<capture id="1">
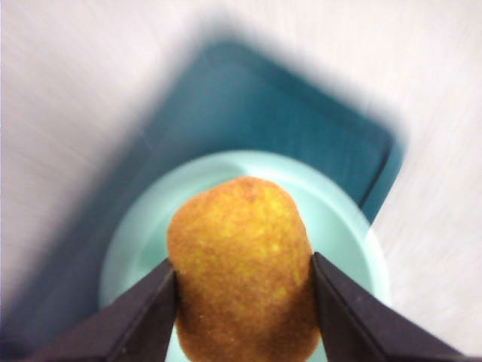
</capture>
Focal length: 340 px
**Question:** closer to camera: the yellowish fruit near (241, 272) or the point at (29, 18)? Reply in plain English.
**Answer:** The yellowish fruit near (241, 272) is nearer the lens.

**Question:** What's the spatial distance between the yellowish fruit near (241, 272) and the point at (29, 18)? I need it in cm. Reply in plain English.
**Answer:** Just about 24.6 cm.

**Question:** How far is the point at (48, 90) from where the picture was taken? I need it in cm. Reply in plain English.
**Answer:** Roughly 23.0 cm.

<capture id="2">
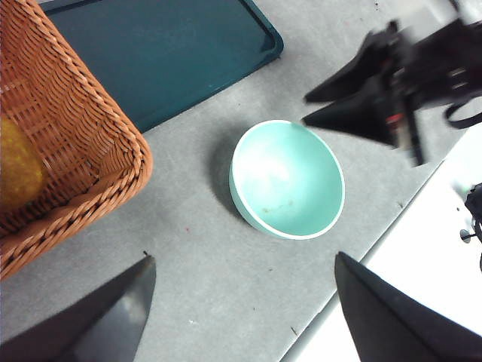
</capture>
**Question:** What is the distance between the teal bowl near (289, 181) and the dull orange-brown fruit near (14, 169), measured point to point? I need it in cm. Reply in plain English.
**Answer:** They're about 25.9 cm apart.

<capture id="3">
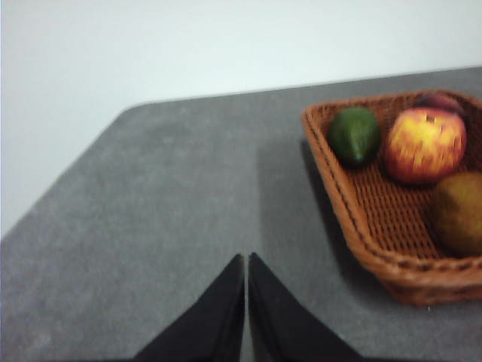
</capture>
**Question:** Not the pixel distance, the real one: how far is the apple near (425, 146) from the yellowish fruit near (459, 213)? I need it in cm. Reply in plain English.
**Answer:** My estimate is 8.3 cm.

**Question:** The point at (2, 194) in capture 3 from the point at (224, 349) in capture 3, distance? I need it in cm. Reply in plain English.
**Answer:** I'd say 92.9 cm.

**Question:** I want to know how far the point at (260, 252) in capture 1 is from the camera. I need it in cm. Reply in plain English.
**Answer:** Estimated at 10.8 cm.

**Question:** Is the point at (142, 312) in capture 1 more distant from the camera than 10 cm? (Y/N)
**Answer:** N

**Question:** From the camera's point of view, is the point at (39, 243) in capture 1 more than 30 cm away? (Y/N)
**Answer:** N

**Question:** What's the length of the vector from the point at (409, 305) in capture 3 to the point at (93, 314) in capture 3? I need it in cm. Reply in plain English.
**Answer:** About 23.3 cm, straight-line.

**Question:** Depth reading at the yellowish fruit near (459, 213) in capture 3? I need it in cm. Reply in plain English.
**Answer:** 24.2 cm or so.

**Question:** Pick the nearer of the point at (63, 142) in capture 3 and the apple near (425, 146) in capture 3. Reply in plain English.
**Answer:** The apple near (425, 146) in capture 3, by the look of it.

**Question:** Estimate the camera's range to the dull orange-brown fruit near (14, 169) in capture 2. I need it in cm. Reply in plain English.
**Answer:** It's about 24.0 cm away.

